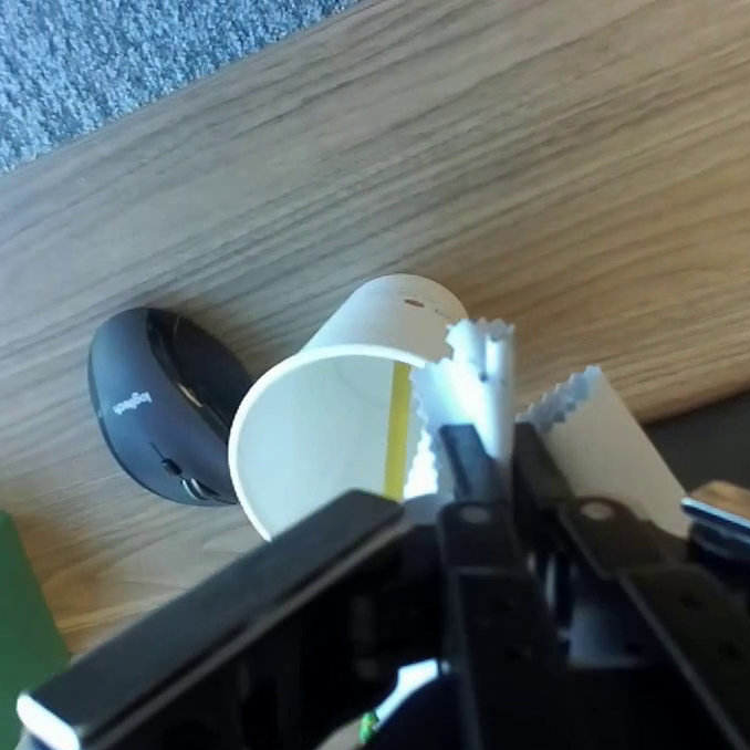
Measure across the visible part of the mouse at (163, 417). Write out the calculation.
Actual size ≈ 8.3 cm
Edges: (154, 493), (177, 313)
Apparent size = √((177 − 154)² + (493 − 313)²) = 181 px
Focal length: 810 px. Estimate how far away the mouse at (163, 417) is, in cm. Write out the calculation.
Distance from the camera = focal length × actual size / apparent size = 810 × 8.3 / 181 = 37.1 cm
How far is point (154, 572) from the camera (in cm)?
43.6
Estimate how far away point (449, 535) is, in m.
0.122
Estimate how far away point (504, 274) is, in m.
0.329
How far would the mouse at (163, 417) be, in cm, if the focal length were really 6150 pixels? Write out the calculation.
Distance from the camera = focal length × actual size / apparent size = 6150 × 8.3 / 181 = 282.0 cm
